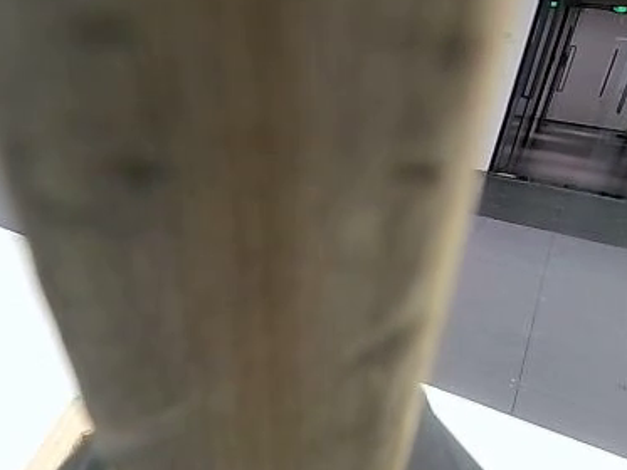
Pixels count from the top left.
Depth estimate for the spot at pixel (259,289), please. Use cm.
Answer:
Estimated at 3.9 cm.
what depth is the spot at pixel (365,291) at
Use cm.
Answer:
About 4.1 cm.
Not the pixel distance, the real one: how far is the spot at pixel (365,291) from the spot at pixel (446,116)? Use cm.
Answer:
It comes to 1.4 cm.
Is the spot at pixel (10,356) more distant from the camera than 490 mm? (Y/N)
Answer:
N.
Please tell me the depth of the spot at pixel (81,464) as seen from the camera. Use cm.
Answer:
6.0 cm.
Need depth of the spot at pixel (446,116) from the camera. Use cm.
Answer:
The depth is 3.8 cm.
